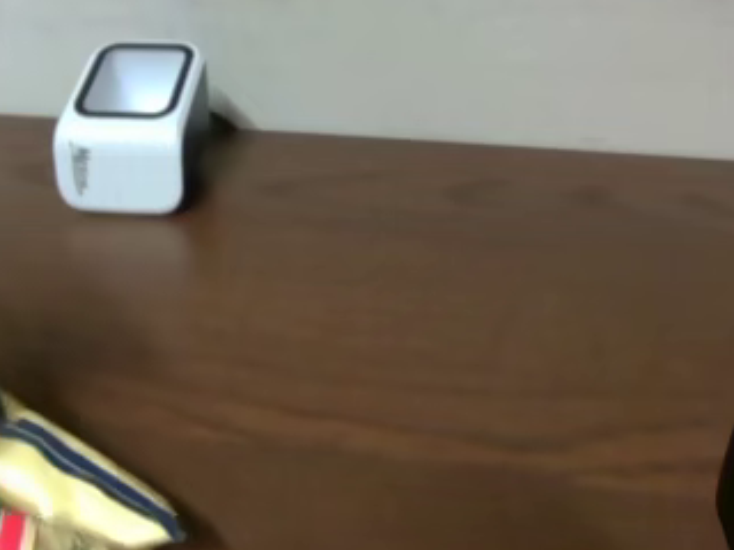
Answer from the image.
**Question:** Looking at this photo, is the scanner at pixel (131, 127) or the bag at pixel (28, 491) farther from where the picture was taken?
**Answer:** scanner

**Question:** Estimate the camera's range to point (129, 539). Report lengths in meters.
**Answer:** 0.230

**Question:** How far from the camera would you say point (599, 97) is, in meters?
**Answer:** 0.553

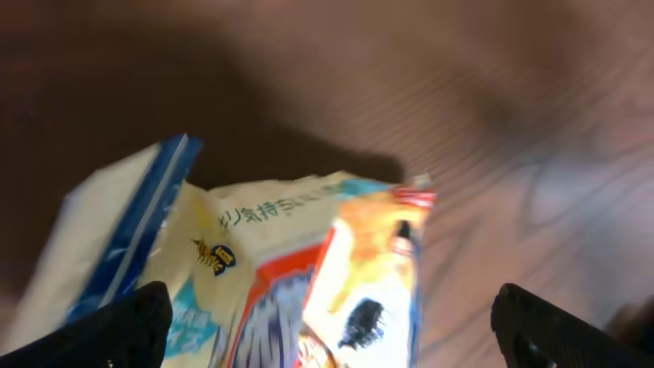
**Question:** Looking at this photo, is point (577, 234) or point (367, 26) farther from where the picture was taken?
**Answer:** point (577, 234)

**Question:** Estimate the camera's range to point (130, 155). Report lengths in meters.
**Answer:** 0.153

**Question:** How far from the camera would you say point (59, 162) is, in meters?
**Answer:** 0.143

